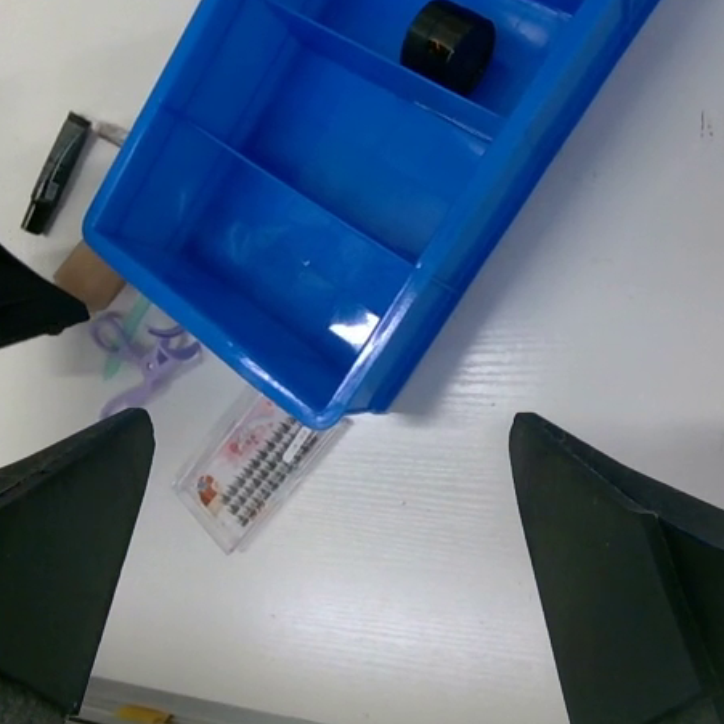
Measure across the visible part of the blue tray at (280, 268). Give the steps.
Actual size ≈ 20.5 cm
Opposite edges: (204, 1), (517, 209)
Apparent size = √((517 - 204)² + (209 - 1)²) = 376 px
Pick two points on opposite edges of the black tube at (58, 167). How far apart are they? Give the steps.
Actual size ≈ 9.5 cm
Opposite edges: (32, 231), (81, 116)
Apparent size = √((81 - 32)² + (231 - 116)²) = 125 px
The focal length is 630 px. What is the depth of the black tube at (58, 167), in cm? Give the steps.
Distance from the camera = focal length × actual size / apparent size = 630 × 9.5 / 125 = 47.9 cm
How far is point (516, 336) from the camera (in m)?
0.349
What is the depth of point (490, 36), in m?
0.336
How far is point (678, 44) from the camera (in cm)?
32.7
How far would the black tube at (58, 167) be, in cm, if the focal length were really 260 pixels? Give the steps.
Distance from the camera = focal length × actual size / apparent size = 260 × 9.5 / 125 = 19.8 cm
